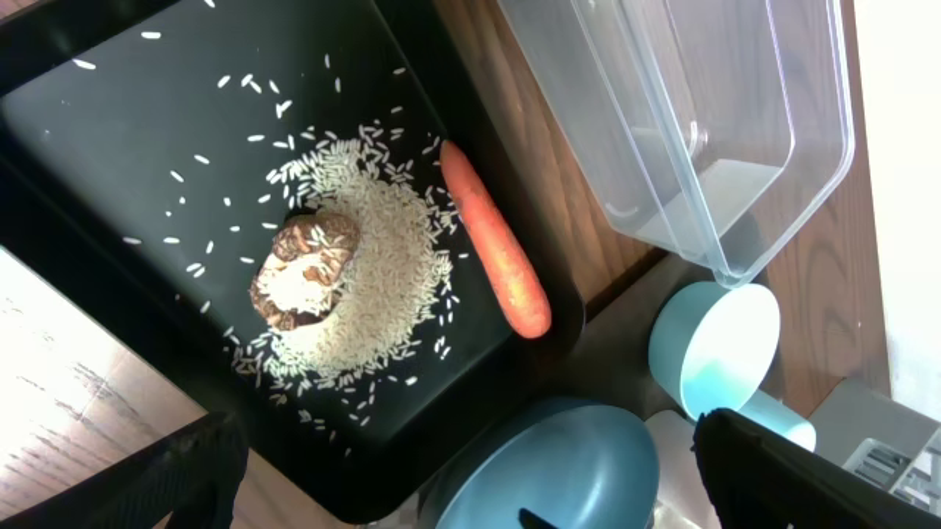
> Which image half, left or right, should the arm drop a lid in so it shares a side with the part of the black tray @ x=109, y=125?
left
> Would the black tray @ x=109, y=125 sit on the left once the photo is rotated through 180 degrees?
no
